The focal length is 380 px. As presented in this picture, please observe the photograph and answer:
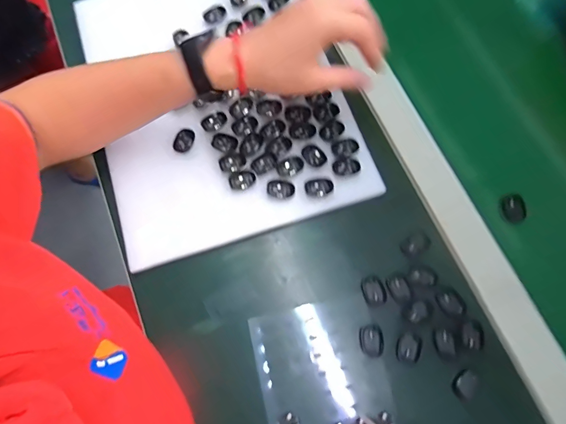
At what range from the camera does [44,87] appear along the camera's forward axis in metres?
0.316

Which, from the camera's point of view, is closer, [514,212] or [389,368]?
[389,368]

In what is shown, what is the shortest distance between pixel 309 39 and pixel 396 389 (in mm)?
303

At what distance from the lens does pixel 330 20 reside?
307 mm

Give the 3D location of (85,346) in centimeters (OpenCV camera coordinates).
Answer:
(-12.4, 8.4, 22.7)

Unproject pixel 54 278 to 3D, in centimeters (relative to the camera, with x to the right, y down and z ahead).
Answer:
(-15.4, 4.5, 24.5)

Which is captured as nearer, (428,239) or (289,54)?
(289,54)

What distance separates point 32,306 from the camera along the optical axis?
0.216 metres

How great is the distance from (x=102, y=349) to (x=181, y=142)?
0.224m

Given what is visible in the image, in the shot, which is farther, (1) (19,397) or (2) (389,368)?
(2) (389,368)

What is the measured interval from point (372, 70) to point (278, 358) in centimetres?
27.2

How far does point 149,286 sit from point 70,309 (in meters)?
0.117

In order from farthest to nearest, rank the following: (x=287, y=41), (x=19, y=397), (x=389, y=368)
1. (x=389, y=368)
2. (x=287, y=41)
3. (x=19, y=397)

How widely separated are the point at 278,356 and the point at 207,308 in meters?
0.079

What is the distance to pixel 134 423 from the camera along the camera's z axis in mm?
229

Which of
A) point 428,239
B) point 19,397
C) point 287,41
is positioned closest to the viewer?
point 19,397

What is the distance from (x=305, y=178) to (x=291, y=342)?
15.7cm

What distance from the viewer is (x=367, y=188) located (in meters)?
0.382

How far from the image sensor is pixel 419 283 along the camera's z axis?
0.364 meters

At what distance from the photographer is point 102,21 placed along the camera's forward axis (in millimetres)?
468

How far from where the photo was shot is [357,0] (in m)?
0.319

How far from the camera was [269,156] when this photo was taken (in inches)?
15.19

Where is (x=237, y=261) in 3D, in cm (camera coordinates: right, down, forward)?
(-4.4, 4.8, 36.7)
